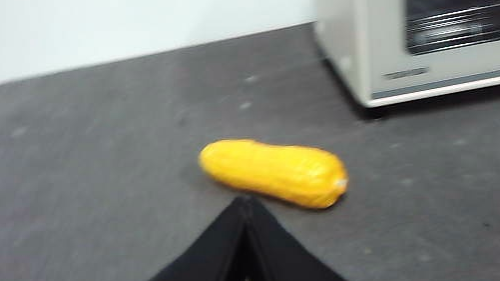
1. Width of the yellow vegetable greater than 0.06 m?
Nope
